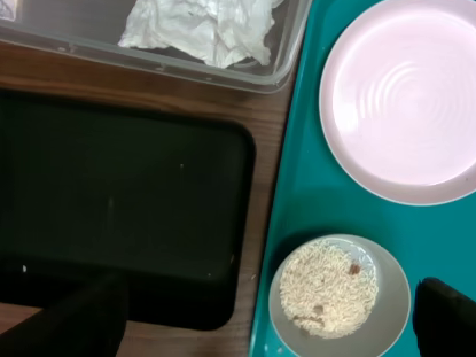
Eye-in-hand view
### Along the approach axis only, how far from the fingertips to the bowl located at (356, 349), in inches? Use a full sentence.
The remaining forward travel before the fingers are even with the bowl located at (356, 349) is 6.1 inches.

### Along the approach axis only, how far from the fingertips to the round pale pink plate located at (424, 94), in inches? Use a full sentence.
The remaining forward travel before the fingers are even with the round pale pink plate located at (424, 94) is 10.2 inches.

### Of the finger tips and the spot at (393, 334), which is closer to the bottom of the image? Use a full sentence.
The spot at (393, 334) is nearer the bottom of the image than the finger tips.

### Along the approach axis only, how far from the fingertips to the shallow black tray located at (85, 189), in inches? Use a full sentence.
The remaining forward travel before the fingers are even with the shallow black tray located at (85, 189) is 9.1 inches.

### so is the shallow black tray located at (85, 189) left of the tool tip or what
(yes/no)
yes

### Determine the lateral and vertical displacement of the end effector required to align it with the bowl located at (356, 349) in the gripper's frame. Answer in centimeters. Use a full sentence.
Aligning the claw with the bowl located at (356, 349) in gripper coordinates takes 7.6 centimeters right and 22.6 centimeters down.

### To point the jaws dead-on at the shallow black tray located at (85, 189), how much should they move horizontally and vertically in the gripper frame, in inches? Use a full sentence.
The in-plane displacement from the gripper axis to the shallow black tray located at (85, 189) amounts to 6.9 inches left and 4.2 inches down.

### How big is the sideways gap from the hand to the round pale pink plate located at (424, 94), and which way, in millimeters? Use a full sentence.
With respect to the gripper tips, the lateral displacement of the round pale pink plate located at (424, 94) is 139 millimeters right.

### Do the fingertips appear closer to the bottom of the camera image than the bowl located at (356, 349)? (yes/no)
No.

